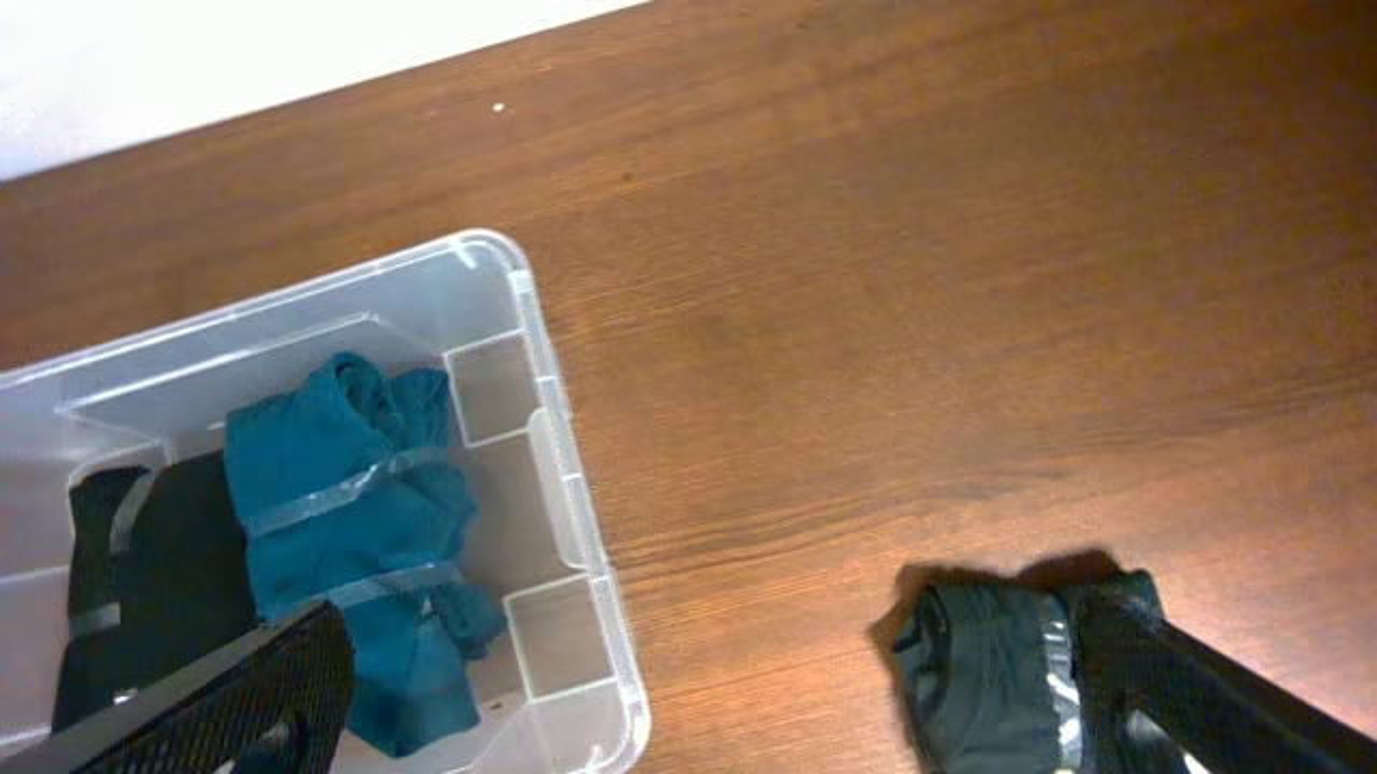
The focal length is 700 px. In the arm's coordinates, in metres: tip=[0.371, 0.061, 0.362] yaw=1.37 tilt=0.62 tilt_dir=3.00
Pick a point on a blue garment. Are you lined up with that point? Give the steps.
Blue garment: at (332, 428)
Spot straight below the gripper: (706, 542)
Gap right in the image ≈ -0.216 m
Gap up in the image ≈ 0.064 m
Image right, in the arm's axes = (cos(yaw), sin(yaw)) = (cos(1.37), sin(1.37)) = (0.199, 0.980)
Image up, in the arm's axes = (-sin(yaw), cos(yaw)) = (-0.980, 0.199)
Move = gap right * image right + gap up * image up = -0.216 * (0.199, 0.980) + 0.064 * (-0.980, 0.199) = (-0.106, -0.199) m
Goal = tip + move = (0.371, 0.061) + (-0.106, -0.199) = (0.265, -0.138) m
Distance to move = sqrt((-0.106)^2 + (-0.199)^2) = 0.225 m
Lined up (within 0.02 m)? 0.225 >= 0.02, so no
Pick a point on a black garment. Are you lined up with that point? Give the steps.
Black garment: at (175, 581)
Spot straight below the gripper: (706, 542)
Gap right in the image ≈ -0.317 m
Gap up in the image ≈ -0.026 m
Image right, in the arm's axes = (cos(yaw), sin(yaw)) = (cos(1.37), sin(1.37)) = (0.199, 0.980)
Image up, in the arm's axes = (-sin(yaw), cos(yaw)) = (-0.980, 0.199)
Move = gap right * image right + gap up * image up = -0.317 * (0.199, 0.980) + (-0.026) * (-0.980, 0.199) = (-0.038, -0.316) m
Goal = tip + move = (0.371, 0.061) + (-0.038, -0.316) = (0.333, -0.255) m
Distance to move = sqrt((-0.038)^2 + (-0.316)^2) = 0.318 m
Lined up (within 0.02 m)? 0.318 >= 0.02, so no
